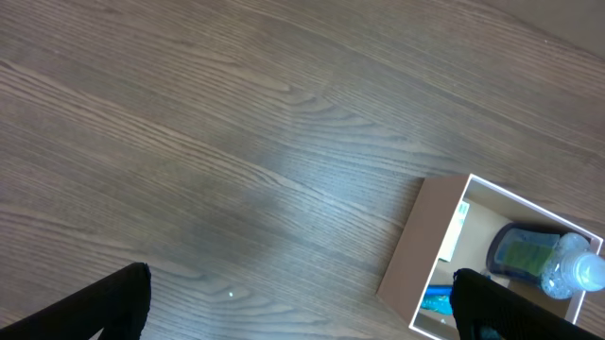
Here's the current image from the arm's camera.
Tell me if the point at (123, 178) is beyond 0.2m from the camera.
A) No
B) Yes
B) Yes
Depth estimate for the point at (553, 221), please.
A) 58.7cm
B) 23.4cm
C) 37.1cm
C) 37.1cm
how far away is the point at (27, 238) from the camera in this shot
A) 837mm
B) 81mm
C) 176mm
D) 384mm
D) 384mm
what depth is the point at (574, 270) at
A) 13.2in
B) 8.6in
A) 13.2in
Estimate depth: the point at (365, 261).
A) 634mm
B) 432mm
B) 432mm
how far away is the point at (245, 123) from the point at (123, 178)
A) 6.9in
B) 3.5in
A) 6.9in
